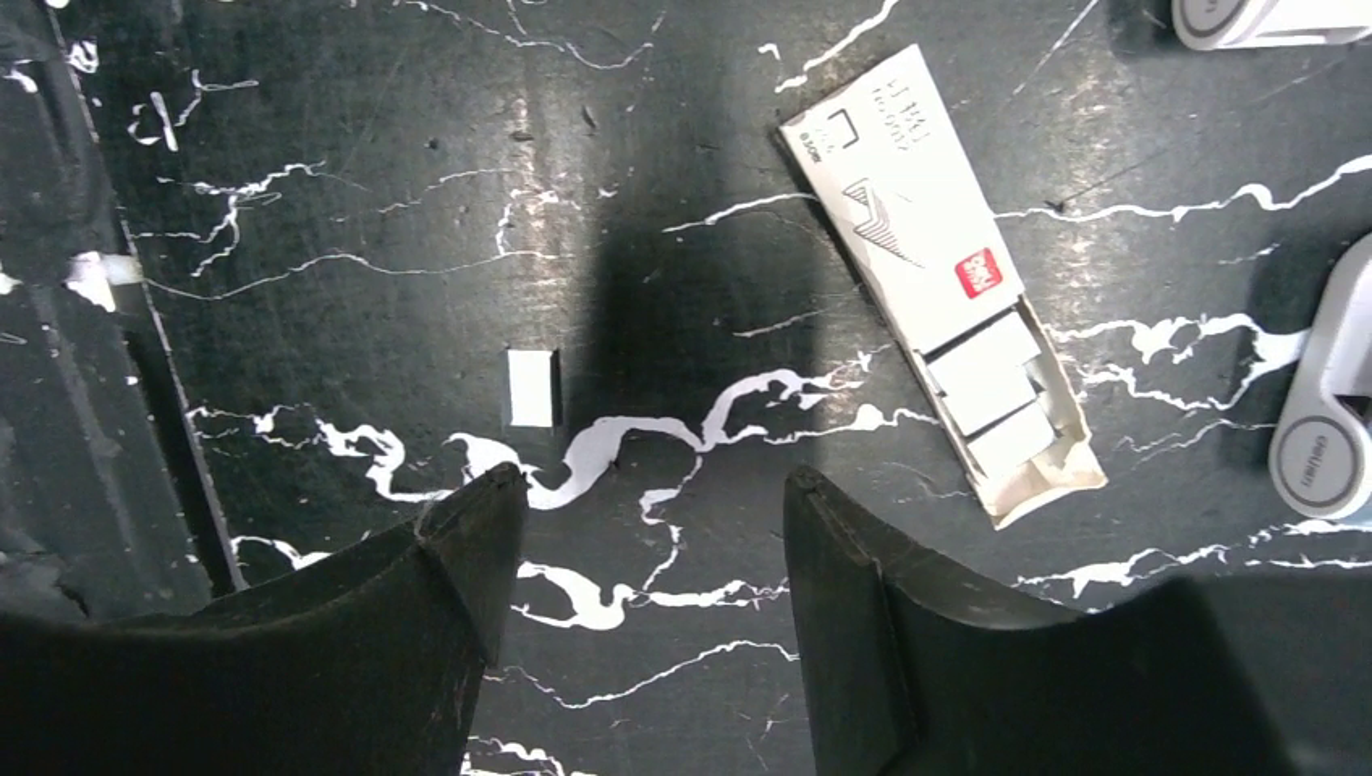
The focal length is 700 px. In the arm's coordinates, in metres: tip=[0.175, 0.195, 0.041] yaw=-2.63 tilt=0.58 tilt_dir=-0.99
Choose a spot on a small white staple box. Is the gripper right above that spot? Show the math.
Small white staple box: pixel (874, 144)
Going straight down, the gripper lands at: (660, 429)
Gap right in the image ≈ 0.044 m
Gap up in the image ≈ 0.067 m
Image right, in the arm's axes = (cos(yaw), sin(yaw)) = (cos(-2.63), sin(-2.63)) = (-0.872, -0.490)
Image up, in the arm's axes = (-sin(yaw), cos(yaw)) = (0.490, -0.872)
Move = gap right × image right + gap up × image up = 0.044 × (-0.872, -0.490) + 0.067 × (0.490, -0.872) = (-0.006, -0.080) m
New position = tip + move = (0.175, 0.195) + (-0.006, -0.080) = (0.169, 0.115) m
Distance to move = √((-0.006)² + (-0.080)²) = 0.080 m
Lined up (within 0.02 m)? 0.080 ≥ 0.02, so no
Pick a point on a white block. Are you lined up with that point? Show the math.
White block: pixel (1021, 435)
Going straight down, the gripper lands at: (660, 429)
Gap right in the image ≈ 0.087 m
Gap up in the image ≈ 0.003 m
Image right, in the arm's axes = (cos(yaw), sin(yaw)) = (cos(-2.63), sin(-2.63)) = (-0.872, -0.490)
Image up, in the arm's axes = (-sin(yaw), cos(yaw)) = (0.490, -0.872)
Move = gap right × image right + gap up × image up = 0.087 × (-0.872, -0.490) + 0.003 × (0.490, -0.872) = (-0.074, -0.045) m
New position = tip + move = (0.175, 0.195) + (-0.074, -0.045) = (0.101, 0.150) m
Distance to move = √((-0.074)² + (-0.045)²) = 0.087 m
Lined up (within 0.02 m)? 0.087 ≥ 0.02, so no
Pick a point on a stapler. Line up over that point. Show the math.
Stapler: pixel (1322, 443)
Going straight down, the gripper lands at: (660, 429)
Gap right in the image ≈ 0.151 m
Gap up in the image ≈ 0.003 m
Image right, in the arm's axes = (cos(yaw), sin(yaw)) = (cos(-2.63), sin(-2.63)) = (-0.872, -0.490)
Image up, in the arm's axes = (-sin(yaw), cos(yaw)) = (0.490, -0.872)
Move = gap right × image right + gap up × image up = 0.151 × (-0.872, -0.490) + 0.003 × (0.490, -0.872) = (-0.130, -0.077) m
New position = tip + move = (0.175, 0.195) + (-0.130, -0.077) = (0.045, 0.118) m
Distance to move = √((-0.130)² + (-0.077)²) = 0.151 m
Already lined up (within 0.02 m)? 0.151 ≥ 0.02, so no
